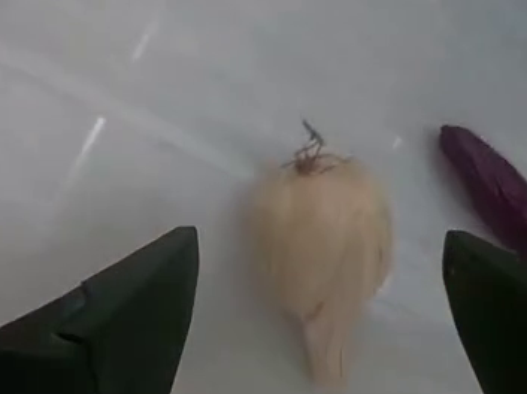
Question: distance from fingertips to the garlic bulb at <321, 249>, in inches? Leave out the unit.
Answer: 0.5

